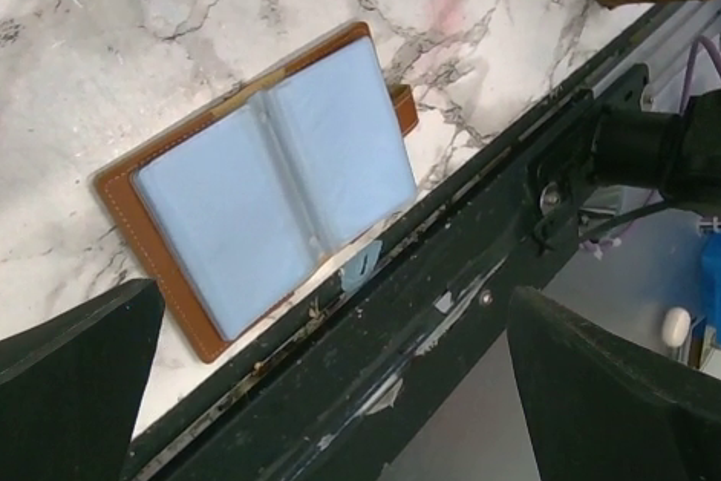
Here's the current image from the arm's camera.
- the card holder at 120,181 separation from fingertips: 13 centimetres
